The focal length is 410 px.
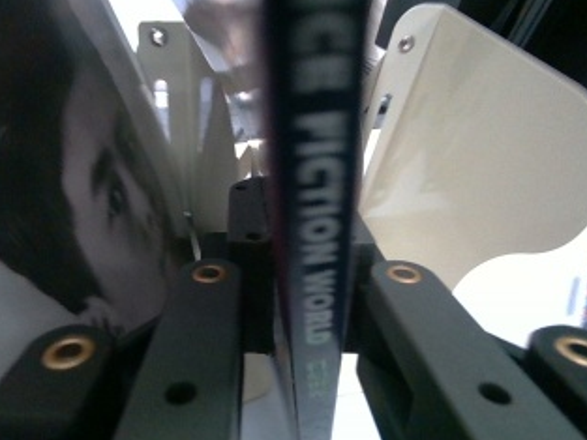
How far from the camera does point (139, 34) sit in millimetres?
197

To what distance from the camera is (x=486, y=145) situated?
0.695 ft

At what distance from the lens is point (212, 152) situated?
0.23 m

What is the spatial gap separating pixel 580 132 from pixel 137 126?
0.18 m

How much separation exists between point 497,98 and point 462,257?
8.6 cm

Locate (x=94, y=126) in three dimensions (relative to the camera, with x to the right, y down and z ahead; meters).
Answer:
(-0.068, -0.032, 0.133)

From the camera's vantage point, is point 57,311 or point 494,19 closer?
point 57,311

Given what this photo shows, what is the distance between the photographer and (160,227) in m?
0.17

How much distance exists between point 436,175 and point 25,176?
0.717ft

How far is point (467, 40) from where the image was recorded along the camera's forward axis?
8.51 inches

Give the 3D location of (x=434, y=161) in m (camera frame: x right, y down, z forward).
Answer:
(0.083, -0.035, 0.250)

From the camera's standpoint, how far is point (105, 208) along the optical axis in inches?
4.96

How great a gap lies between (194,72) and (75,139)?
11.0cm

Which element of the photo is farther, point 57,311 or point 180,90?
point 180,90

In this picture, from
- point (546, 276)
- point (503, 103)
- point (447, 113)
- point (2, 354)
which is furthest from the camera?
point (546, 276)

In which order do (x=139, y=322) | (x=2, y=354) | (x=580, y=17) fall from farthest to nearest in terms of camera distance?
(x=580, y=17)
(x=139, y=322)
(x=2, y=354)

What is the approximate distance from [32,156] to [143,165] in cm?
7.6

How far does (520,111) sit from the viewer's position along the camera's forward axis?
192 millimetres

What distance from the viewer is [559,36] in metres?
1.41

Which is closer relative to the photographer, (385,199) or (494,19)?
(385,199)

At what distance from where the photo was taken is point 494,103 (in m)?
0.20

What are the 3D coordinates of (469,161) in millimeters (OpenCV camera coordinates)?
(93, -31, 224)
